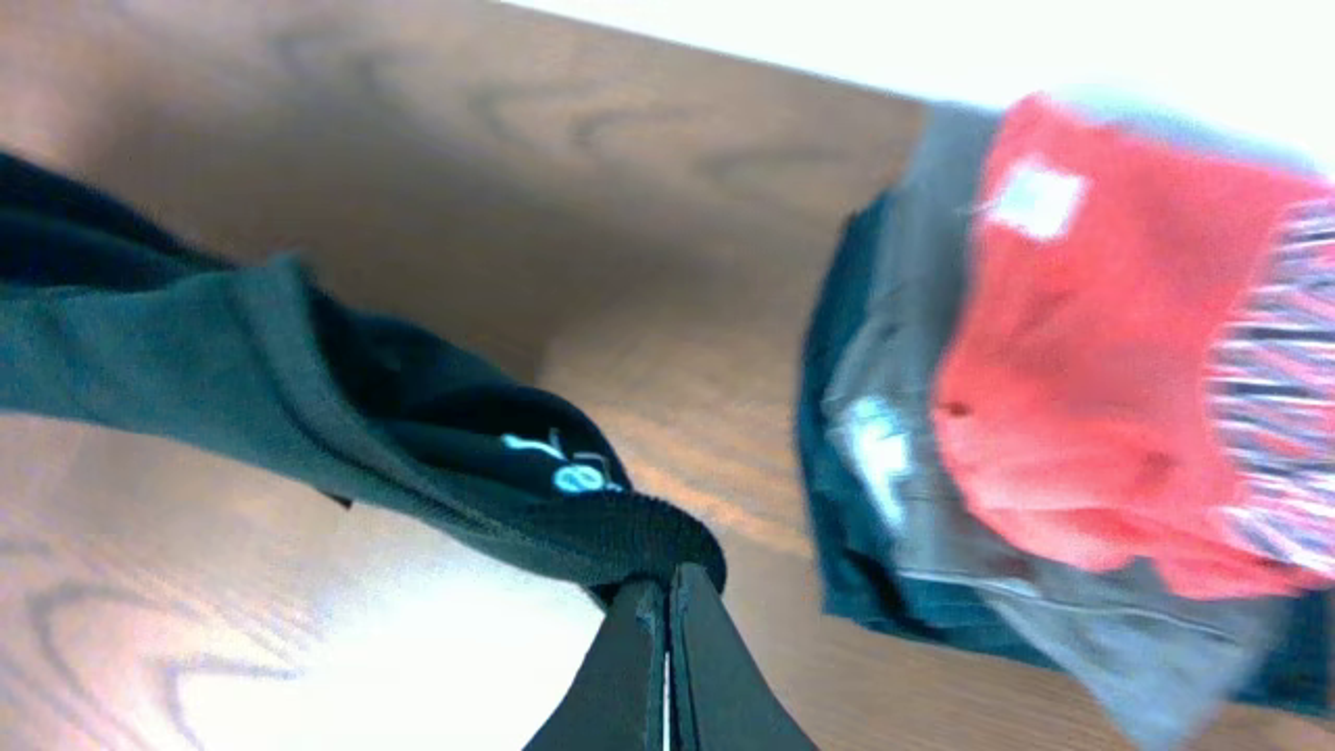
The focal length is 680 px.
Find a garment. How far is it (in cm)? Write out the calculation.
Location: (1129, 222)
Edges: (1106, 568), (1203, 158)
Apparent span = sqrt((1203 - 1106)^2 + (568 - 158)^2) = 421 px
Physical span: about 20.1 cm
Distance = focal length * physical span / apparent span = 680 * 20.1 / 421 = 32.5 cm
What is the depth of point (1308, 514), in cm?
28.0
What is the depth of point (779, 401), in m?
0.451
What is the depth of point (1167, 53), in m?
0.395
